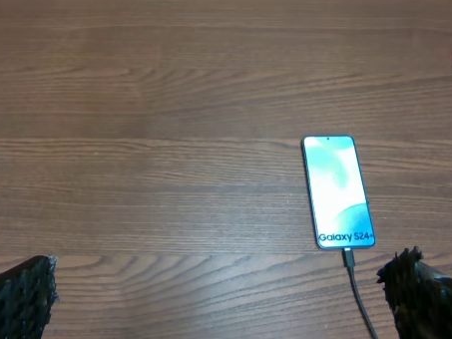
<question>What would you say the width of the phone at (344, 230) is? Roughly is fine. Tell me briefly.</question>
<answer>The breadth of the phone at (344, 230) is about 8 centimetres.</answer>
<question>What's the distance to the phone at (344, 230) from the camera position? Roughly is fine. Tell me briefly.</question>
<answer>The phone at (344, 230) is at a depth of 42 centimetres.</answer>
